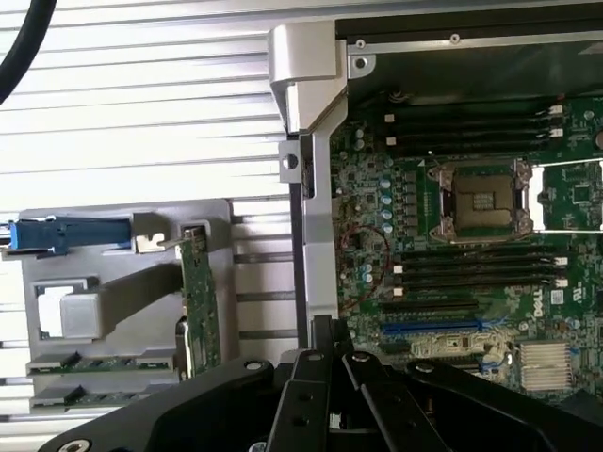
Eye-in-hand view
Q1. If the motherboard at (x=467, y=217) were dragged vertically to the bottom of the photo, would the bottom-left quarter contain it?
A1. no

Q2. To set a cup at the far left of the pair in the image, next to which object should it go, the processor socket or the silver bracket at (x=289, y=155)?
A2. the silver bracket

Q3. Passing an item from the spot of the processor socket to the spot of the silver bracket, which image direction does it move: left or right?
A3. left

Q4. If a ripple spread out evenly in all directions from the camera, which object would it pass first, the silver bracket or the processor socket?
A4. the silver bracket

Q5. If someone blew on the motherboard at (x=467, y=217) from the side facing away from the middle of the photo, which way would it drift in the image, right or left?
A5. left

